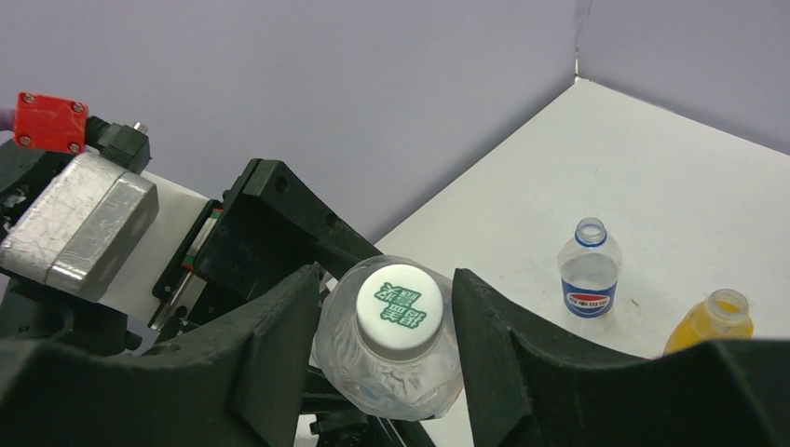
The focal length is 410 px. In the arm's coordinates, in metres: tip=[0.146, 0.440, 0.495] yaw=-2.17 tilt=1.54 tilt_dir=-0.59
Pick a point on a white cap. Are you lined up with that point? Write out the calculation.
White cap: pixel (399, 298)
Where the gripper would land, going straight down: below the picture
Gap right in the picture ~ 0.008 m
Gap up in the picture ~ -0.015 m (as if seen from straight overhead; perspective puts the point's pixel above the landing spot)
Picture right, in the arm's axes = (cos(yaw), sin(yaw)) = (cos(-2.17), sin(-2.17)) = (-0.564, -0.826)
Picture up, in the arm's axes = (-sin(yaw), cos(yaw)) = (0.826, -0.564)
Move = gap right * picture right + gap up * picture up = 0.008 * (-0.564, -0.826) + (-0.015) * (0.826, -0.564) = (-0.017, 0.002) m
Target = tip + move = (0.146, 0.440) + (-0.017, 0.002) = (0.129, 0.442) m
Length of the move = sqrt((-0.017)**2 + 0.002**2) = 0.017 m
Lined up (within 0.02 m)? 0.017 < 0.02, so yes
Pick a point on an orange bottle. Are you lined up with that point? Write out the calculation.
Orange bottle: pixel (716, 318)
Where the gripper would land, going straight down: below the picture
Gap right in the picture ~ 0.206 m
Gap up in the picture ~ 0.075 m
Picture right, in the arm's axes = (cos(yaw), sin(yaw)) = (cos(-2.17), sin(-2.17)) = (-0.564, -0.826)
Picture up, in the arm's axes = (-sin(yaw), cos(yaw)) = (0.826, -0.564)
Move = gap right * picture right + gap up * picture up = 0.206 * (-0.564, -0.826) + 0.075 * (0.826, -0.564) = (-0.054, -0.212) m
Target = tip + move = (0.146, 0.440) + (-0.054, -0.212) = (0.092, 0.228) m
Length of the move = sqrt((-0.054)**2 + (-0.212)**2) = 0.219 m
Lined up (within 0.02 m)? 0.219 >= 0.02, so no
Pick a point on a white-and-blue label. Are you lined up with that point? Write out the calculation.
White-and-blue label: pixel (588, 303)
Where the gripper would land, going straight down: below the picture
Gap right in the picture ~ 0.121 m
Gap up in the picture ~ 0.151 m
Picture right, in the arm's axes = (cos(yaw), sin(yaw)) = (cos(-2.17), sin(-2.17)) = (-0.564, -0.826)
Picture up, in the arm's axes = (-sin(yaw), cos(yaw)) = (0.826, -0.564)
Move = gap right * picture right + gap up * picture up = 0.121 * (-0.564, -0.826) + 0.151 * (0.826, -0.564) = (0.056, -0.185) m
Target = tip + move = (0.146, 0.440) + (0.056, -0.185) = (0.202, 0.255) m
Length of the move = sqrt(0.056**2 + (-0.185)**2) = 0.193 m
Lined up (within 0.02 m)? 0.193 >= 0.02, so no
